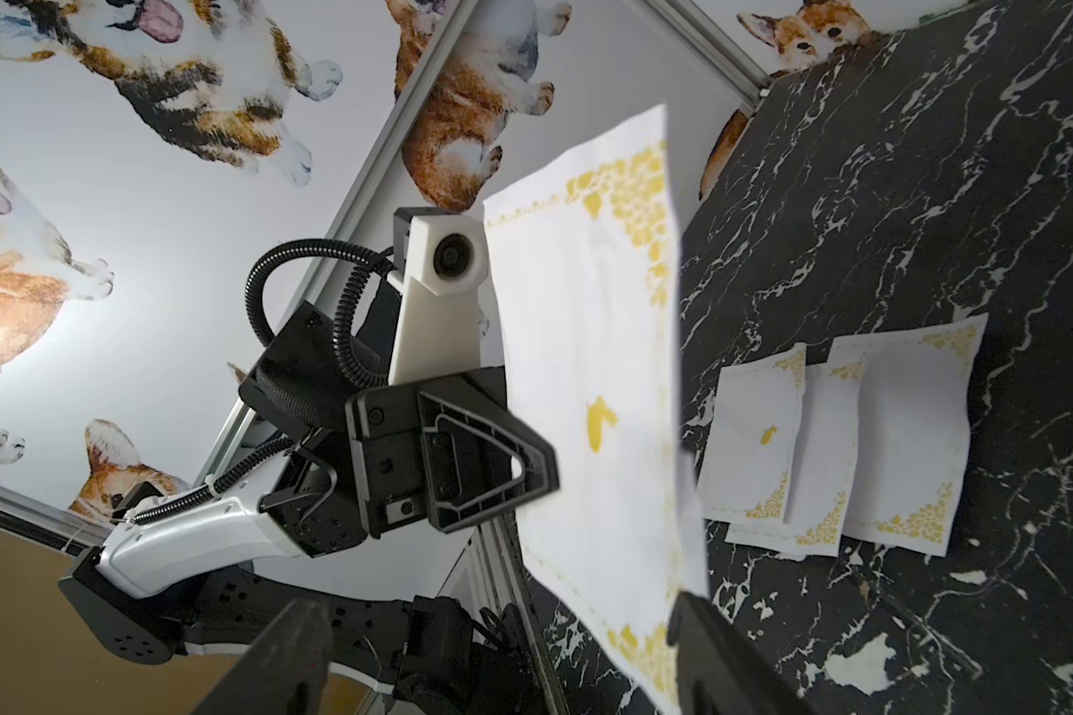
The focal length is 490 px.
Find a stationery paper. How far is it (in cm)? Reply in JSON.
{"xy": [912, 460], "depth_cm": 30.1}
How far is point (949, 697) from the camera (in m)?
0.245
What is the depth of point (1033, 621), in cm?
23.3
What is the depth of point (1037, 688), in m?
0.222
